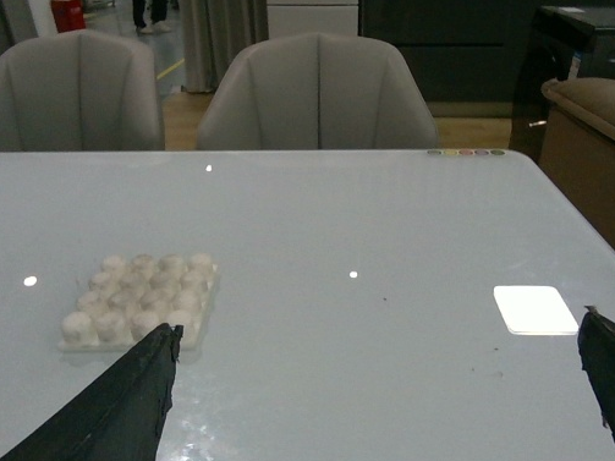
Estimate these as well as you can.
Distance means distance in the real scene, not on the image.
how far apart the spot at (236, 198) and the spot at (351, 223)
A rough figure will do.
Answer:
0.19 m
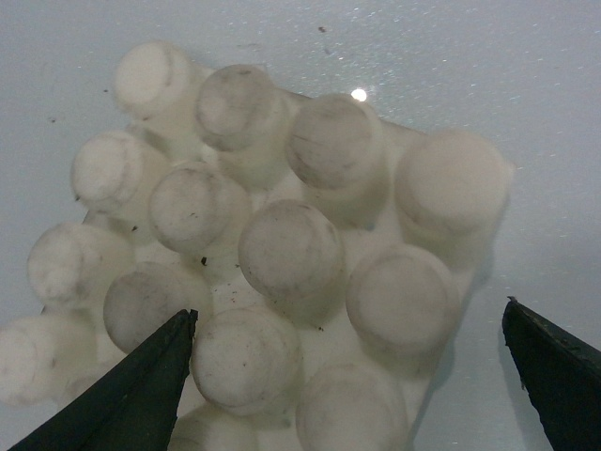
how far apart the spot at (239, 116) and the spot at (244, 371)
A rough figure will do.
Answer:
0.07 m
